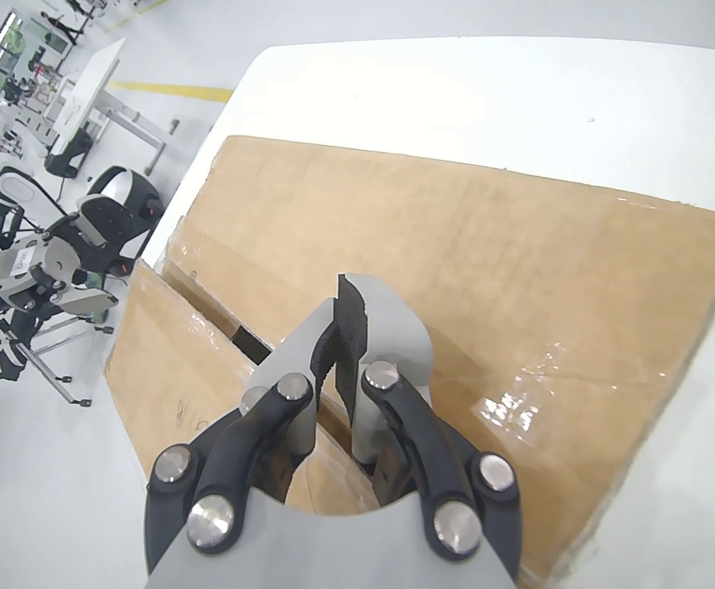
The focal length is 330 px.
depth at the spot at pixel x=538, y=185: 4.7 in
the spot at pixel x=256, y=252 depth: 7.9 in
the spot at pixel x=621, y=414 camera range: 3.6 in
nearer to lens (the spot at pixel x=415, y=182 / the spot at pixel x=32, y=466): the spot at pixel x=415, y=182
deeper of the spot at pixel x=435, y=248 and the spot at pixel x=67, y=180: the spot at pixel x=67, y=180
